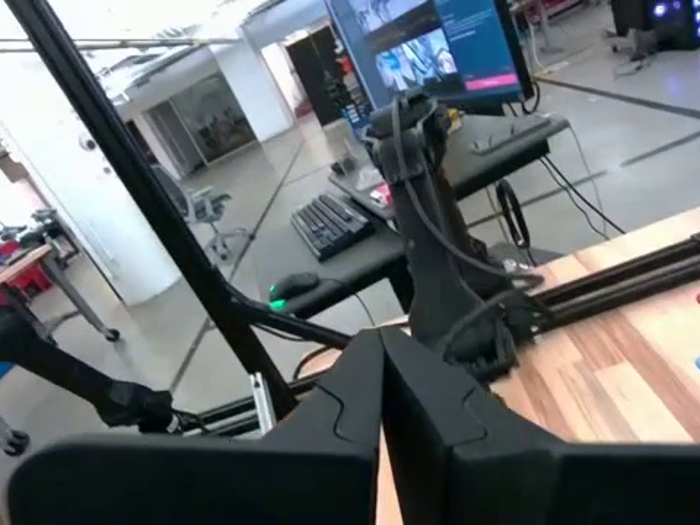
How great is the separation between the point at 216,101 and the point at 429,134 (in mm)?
5478

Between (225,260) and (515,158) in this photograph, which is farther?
(225,260)

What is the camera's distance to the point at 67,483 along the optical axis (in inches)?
1.35

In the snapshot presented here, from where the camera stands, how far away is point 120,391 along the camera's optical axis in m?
0.780

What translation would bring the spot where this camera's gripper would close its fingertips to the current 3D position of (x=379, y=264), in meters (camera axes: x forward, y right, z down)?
(0.902, 0.056, -0.014)

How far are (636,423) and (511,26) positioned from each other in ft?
2.038

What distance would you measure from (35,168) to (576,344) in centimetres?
434.5

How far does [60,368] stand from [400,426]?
791mm

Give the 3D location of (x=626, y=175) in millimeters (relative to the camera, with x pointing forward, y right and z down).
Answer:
(2798, 1616, -508)

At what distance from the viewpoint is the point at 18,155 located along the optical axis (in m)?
3.733

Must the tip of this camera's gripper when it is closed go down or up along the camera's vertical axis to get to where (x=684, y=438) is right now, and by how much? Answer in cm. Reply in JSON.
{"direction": "down", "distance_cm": 16.3}

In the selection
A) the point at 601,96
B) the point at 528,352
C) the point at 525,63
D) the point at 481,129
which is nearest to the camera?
the point at 528,352

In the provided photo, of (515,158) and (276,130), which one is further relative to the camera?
(276,130)

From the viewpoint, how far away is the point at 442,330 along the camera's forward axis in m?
0.393

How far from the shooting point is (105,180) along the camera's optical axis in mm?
4042

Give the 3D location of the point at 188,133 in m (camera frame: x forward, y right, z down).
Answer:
(5.367, -1.856, -1.485)

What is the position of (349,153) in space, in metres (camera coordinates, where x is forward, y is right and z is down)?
(1.491, -0.004, -0.343)

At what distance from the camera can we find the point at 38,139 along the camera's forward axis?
3.743m

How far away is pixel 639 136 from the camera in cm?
313.0

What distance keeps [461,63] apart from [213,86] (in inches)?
197.96

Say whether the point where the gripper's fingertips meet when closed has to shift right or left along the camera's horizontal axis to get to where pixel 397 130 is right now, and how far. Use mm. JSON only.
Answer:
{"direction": "right", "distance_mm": 38}

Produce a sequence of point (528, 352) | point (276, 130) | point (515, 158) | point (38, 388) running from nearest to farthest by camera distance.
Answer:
point (528, 352) → point (515, 158) → point (38, 388) → point (276, 130)

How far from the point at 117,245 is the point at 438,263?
171.21 inches

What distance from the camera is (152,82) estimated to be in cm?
511.6

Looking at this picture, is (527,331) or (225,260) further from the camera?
(225,260)

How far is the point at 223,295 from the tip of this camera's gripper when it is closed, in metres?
0.616

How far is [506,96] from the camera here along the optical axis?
34.09 inches
